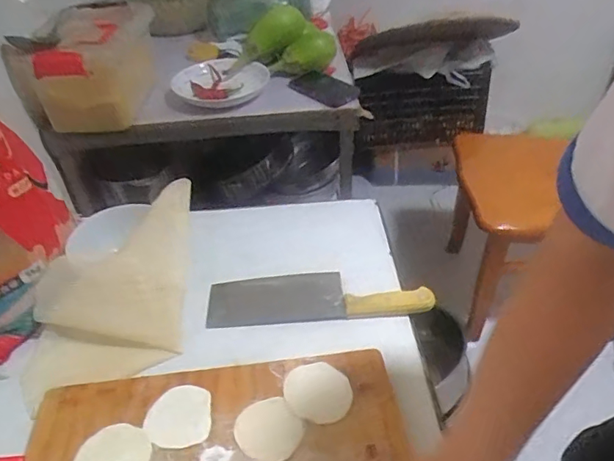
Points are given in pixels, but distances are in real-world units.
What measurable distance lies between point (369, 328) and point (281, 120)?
0.52 m

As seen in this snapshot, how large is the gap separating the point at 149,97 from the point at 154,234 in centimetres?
40.5

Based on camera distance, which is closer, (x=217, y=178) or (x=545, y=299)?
(x=545, y=299)

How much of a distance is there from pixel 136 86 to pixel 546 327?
0.88 m

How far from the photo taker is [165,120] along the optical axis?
1.06 m

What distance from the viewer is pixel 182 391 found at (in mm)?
560

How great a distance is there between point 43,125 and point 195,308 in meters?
0.64

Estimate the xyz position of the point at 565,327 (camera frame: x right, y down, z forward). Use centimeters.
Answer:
(19.3, 7.2, 38.8)

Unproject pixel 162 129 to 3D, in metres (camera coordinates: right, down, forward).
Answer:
(-0.292, -0.204, 1.047)

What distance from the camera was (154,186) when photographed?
1.22 metres

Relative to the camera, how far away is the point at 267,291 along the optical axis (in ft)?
2.31

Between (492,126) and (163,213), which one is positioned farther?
(492,126)

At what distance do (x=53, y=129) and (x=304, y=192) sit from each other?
1.944 feet

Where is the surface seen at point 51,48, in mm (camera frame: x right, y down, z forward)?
(-443, -316, 900)

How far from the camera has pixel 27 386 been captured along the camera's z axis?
62.1 centimetres

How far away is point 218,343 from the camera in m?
0.65

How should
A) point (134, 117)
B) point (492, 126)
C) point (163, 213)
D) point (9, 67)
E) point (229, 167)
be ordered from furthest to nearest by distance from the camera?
point (492, 126) → point (229, 167) → point (134, 117) → point (9, 67) → point (163, 213)

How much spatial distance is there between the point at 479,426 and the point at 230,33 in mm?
1280

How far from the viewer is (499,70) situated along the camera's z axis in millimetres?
1808

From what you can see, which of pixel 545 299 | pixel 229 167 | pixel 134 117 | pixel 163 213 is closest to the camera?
pixel 545 299

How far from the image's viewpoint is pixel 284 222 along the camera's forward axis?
2.751 feet

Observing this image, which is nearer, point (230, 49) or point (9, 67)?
point (9, 67)

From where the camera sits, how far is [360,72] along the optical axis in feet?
5.76
